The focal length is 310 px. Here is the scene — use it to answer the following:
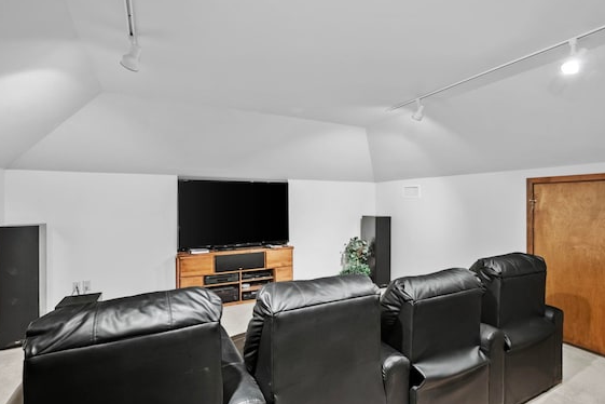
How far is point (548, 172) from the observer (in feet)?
10.7

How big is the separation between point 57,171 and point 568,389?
571 centimetres

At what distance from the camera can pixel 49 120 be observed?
3165mm

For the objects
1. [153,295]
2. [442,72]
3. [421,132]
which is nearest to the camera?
[153,295]

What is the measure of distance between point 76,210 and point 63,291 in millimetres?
1029

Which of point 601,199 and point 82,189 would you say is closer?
point 601,199

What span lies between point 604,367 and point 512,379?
1473 mm

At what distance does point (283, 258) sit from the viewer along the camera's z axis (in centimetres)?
495

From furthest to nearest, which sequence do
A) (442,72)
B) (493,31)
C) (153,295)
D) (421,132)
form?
1. (421,132)
2. (442,72)
3. (493,31)
4. (153,295)

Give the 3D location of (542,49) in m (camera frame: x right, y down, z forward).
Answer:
(1.72, -1.09, 2.14)

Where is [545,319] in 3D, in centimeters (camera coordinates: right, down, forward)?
(179, 86, 223)

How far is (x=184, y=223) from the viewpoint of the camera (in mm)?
4516

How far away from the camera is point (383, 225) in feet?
17.3

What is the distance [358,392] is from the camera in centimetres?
151

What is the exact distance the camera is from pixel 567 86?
2421 millimetres

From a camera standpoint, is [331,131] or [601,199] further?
[331,131]

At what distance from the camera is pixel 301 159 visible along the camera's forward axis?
4.81 metres

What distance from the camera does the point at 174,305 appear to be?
1202 mm

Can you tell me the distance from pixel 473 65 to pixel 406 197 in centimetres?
287

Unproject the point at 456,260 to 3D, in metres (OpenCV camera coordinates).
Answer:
(2.17, 0.82, 4.28)

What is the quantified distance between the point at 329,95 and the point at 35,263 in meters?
3.52

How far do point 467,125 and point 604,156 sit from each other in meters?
1.22

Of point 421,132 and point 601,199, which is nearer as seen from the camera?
point 601,199
